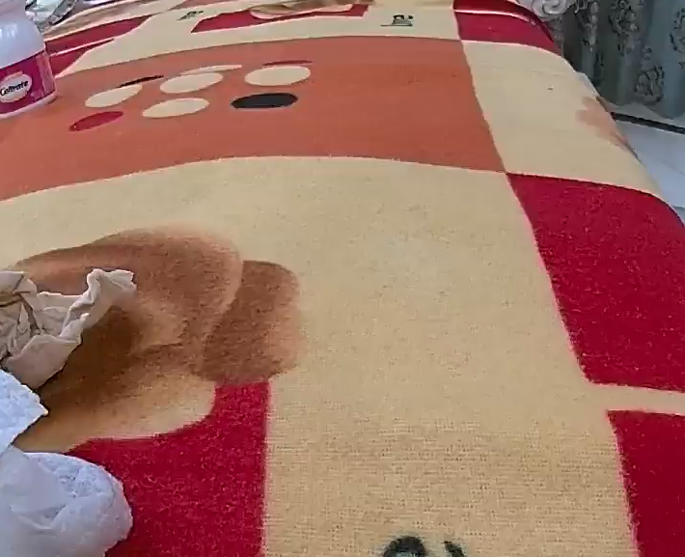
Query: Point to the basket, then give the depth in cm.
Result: Not found
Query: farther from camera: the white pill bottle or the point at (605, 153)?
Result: white pill bottle
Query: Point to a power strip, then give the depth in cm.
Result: No power strip in this image
